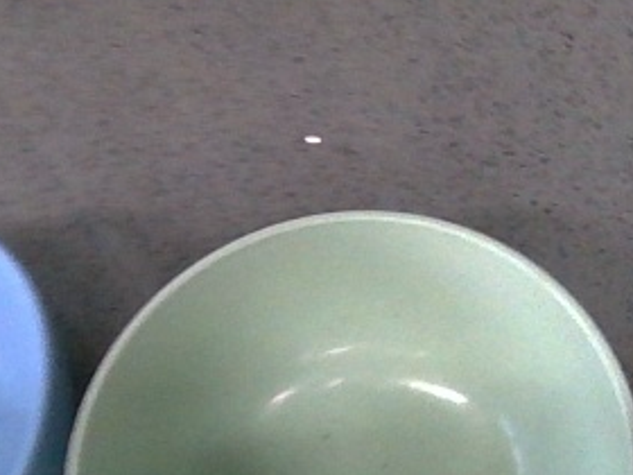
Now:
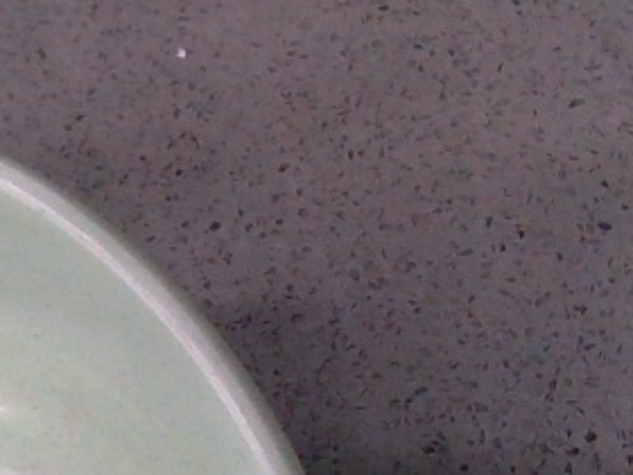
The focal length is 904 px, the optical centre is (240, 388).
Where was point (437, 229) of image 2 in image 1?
[199, 153]
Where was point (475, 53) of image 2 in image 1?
[233, 32]
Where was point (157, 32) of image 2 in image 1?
[19, 38]
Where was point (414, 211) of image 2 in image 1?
[185, 142]
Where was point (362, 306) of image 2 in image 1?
[148, 208]
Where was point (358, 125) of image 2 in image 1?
[151, 89]
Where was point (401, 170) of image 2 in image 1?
[178, 116]
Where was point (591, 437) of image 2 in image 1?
hidden
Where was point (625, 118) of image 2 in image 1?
[328, 67]
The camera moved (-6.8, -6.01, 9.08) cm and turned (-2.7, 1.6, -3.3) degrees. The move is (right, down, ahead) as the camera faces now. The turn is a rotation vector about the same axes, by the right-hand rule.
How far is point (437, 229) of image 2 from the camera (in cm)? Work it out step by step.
Match in image 1: (199, 153)
Lens distortion: small
With the camera's turn undone = (199, 153) rotated by (2.7, -1.6, 3.3) degrees = (188, 104)
Parallax in x = 188 - 437 = -249 px
Pixels from centre = 188 - 240 = -52 px
Depth = (focal length · move right - pixels from centre · move ahead) / parallax = (904 · (-6.8) - (-52) · 9.08) / (-249) = (-6147.2 - (-472.16)) / (-249) = -5675.04 / (-249) = 22.8 cm
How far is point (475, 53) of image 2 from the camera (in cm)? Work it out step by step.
Match in image 1: (233, 32)
Lens distortion: small
With the camera's turn undone = (233, 32) rotated by (2.7, -1.6, 3.3) degrees = (230, -19)
Parallax in x = 230 - 475 = -245 px
Pixels from centre = 230 - 240 = -10 px
Depth = (focal length · move right - pixels from centre · move ahead) / parallax = (904 · (-6.8) - (-10) · 9.08) / (-245) = (-6147.2 - (-90.8)) / (-245) = -6056.4 / (-245) = 24.7 cm
